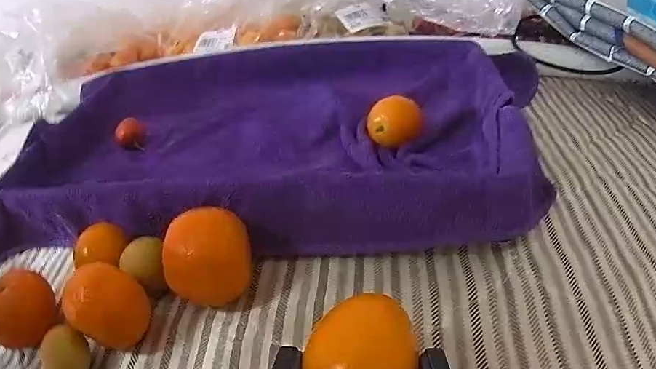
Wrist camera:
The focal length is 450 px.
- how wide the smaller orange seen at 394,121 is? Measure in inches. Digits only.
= 1.4
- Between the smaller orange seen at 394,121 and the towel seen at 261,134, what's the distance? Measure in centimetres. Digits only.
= 9.8
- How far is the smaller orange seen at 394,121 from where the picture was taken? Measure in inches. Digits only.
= 9.8
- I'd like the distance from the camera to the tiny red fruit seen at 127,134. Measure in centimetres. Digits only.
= 29.3
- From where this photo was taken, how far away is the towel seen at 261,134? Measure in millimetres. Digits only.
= 294
